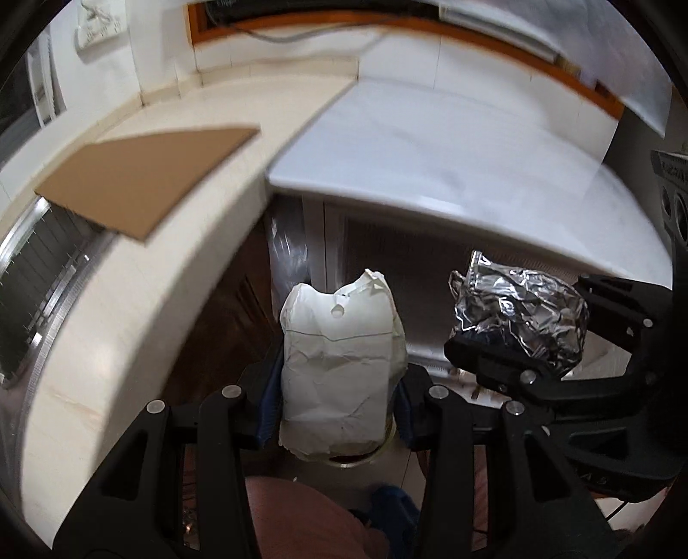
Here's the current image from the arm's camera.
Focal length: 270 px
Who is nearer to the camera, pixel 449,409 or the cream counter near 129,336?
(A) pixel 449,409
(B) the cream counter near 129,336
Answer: (A)
